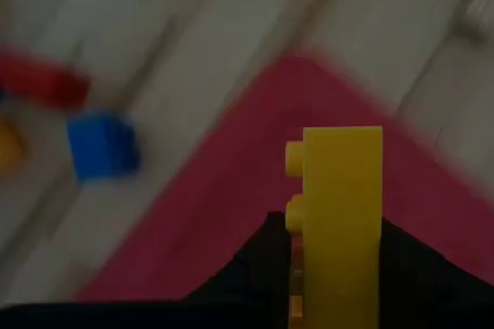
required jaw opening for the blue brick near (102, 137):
3 centimeters
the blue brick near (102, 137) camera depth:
18 centimeters
